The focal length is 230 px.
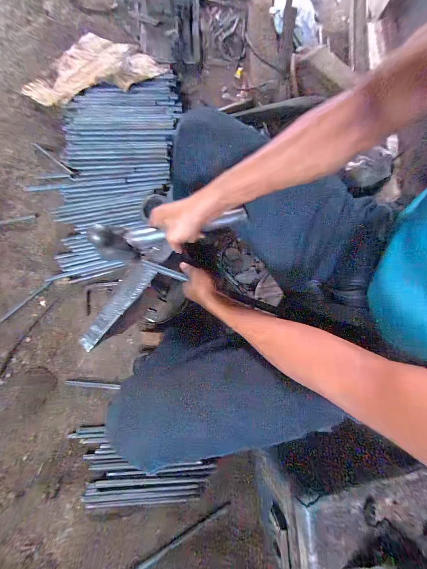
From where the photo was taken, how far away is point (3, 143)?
91.0 cm

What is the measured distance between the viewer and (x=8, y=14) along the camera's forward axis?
1.029m

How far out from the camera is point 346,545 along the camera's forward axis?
1.312ft

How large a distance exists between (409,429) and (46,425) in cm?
93.5

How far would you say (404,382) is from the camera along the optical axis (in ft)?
0.752

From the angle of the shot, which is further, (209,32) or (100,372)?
(209,32)

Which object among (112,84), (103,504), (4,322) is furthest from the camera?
(112,84)

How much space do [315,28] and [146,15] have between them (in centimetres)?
79.7

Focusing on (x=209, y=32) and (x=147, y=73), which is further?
(x=209, y=32)

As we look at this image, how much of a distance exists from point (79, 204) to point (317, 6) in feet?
5.291

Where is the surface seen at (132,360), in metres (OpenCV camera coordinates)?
(-0.267, 0.253, 0.761)

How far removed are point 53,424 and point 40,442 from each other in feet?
0.207

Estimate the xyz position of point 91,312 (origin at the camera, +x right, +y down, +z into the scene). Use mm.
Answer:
(-428, 97, 804)

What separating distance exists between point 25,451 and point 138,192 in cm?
91.3

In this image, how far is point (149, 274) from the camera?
1.598 ft

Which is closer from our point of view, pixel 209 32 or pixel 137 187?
pixel 137 187

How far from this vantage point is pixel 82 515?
66.5 centimetres

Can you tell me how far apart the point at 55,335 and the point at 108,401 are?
28.4 cm

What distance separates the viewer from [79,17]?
108.2cm

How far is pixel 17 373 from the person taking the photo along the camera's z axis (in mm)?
737

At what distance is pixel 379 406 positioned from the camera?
227mm

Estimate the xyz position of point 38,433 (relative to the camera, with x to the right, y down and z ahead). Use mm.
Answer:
(-552, 472, 725)

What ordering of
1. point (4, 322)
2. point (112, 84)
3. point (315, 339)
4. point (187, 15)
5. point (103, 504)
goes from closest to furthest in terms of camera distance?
1. point (315, 339)
2. point (103, 504)
3. point (4, 322)
4. point (112, 84)
5. point (187, 15)
